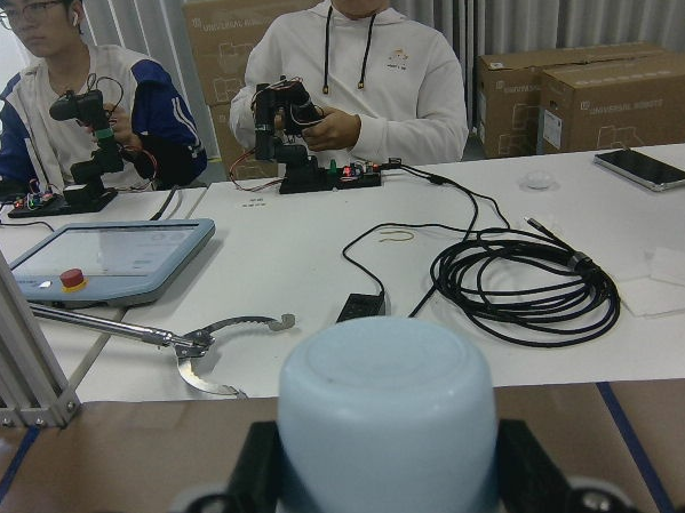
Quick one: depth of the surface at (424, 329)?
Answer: Looking through the camera, the surface at (424, 329) is about 150 millimetres away.
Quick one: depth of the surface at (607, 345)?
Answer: Looking through the camera, the surface at (607, 345) is about 576 millimetres away.
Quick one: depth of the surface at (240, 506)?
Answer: Looking through the camera, the surface at (240, 506) is about 112 millimetres away.
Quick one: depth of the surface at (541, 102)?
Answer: Looking through the camera, the surface at (541, 102) is about 2665 millimetres away.
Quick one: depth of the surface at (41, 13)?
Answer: Looking through the camera, the surface at (41, 13) is about 1212 millimetres away.
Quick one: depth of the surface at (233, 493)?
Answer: Looking through the camera, the surface at (233, 493) is about 115 millimetres away.
